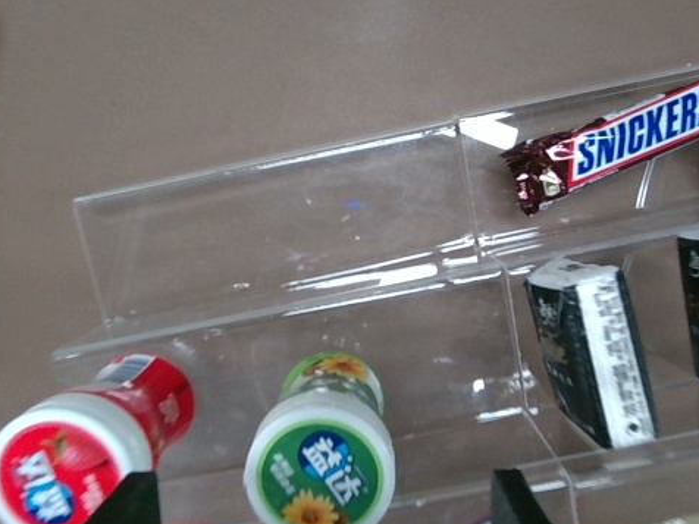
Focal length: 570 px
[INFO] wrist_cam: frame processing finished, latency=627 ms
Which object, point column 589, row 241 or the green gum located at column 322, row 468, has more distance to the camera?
That would be point column 589, row 241.
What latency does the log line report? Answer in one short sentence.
The reported latency is 627 ms.
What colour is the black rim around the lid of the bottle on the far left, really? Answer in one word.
White
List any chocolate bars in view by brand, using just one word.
Snickers
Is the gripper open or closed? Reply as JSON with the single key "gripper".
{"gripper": "open"}
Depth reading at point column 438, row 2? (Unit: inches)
It's roughly 13.6 inches from the lens.
